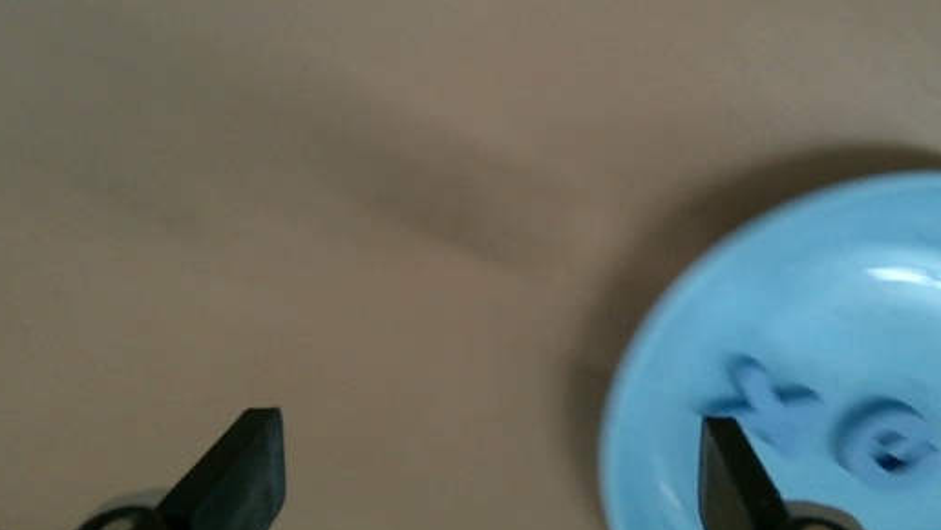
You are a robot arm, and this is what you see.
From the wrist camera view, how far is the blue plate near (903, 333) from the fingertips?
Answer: 16 centimetres
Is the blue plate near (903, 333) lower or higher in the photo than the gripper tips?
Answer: higher
